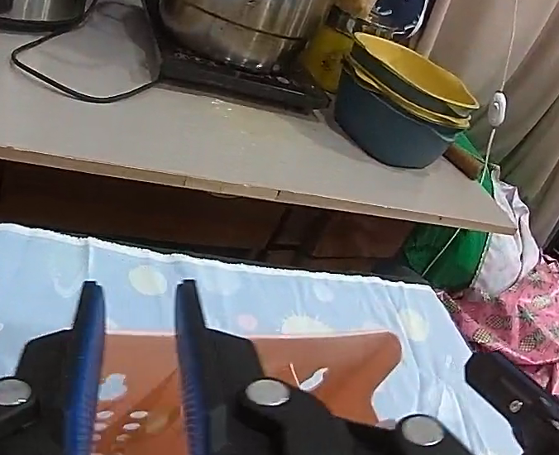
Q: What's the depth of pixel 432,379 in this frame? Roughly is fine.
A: Approx. 49 centimetres
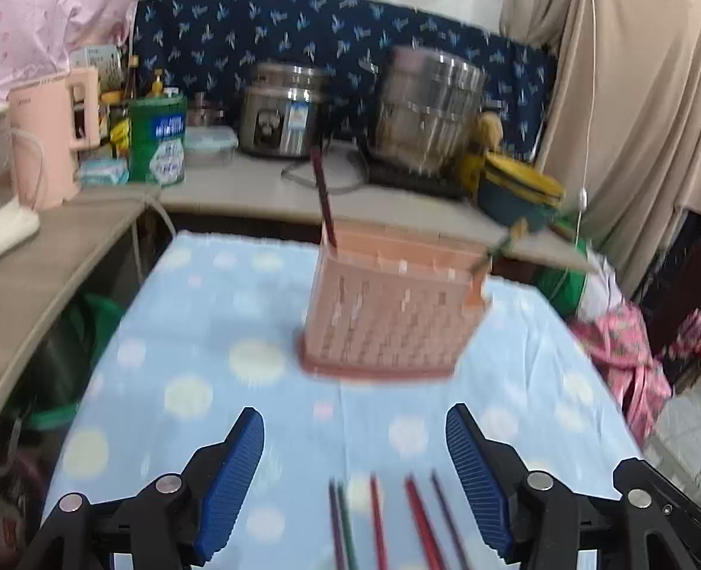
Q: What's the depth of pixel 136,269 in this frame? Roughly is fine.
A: Approx. 66 centimetres
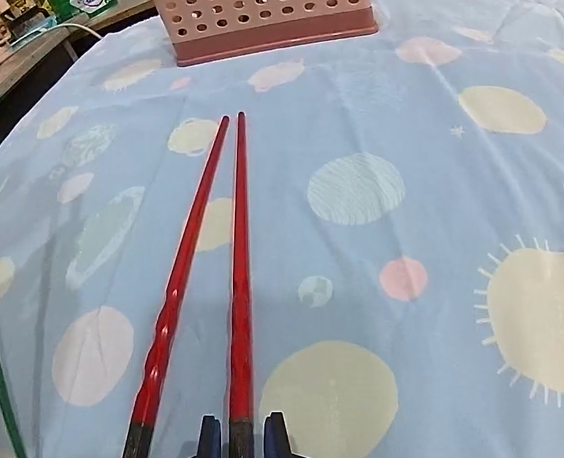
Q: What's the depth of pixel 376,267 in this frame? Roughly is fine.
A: Approx. 16 centimetres
